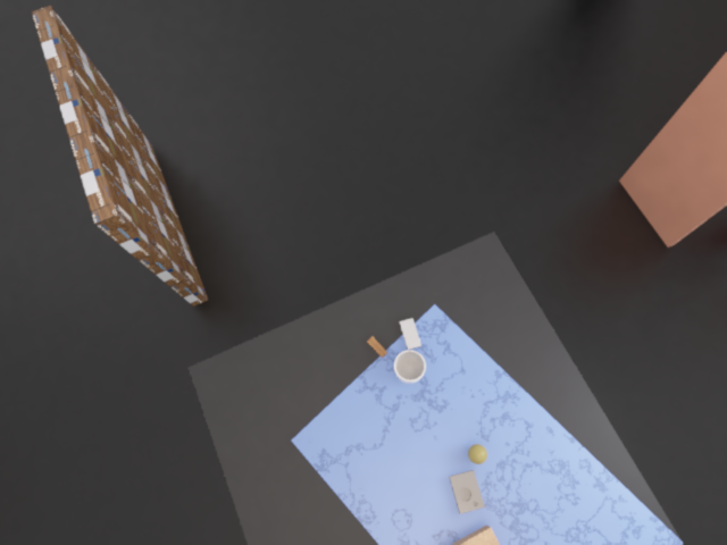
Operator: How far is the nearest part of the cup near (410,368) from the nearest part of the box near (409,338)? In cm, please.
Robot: About 1.1 cm.
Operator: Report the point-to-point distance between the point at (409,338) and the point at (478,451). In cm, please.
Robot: About 27.3 cm.
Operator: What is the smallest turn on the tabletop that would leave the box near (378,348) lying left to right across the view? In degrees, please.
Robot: About 48 degrees.
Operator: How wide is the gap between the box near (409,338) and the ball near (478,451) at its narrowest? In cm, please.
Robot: About 23.1 cm.
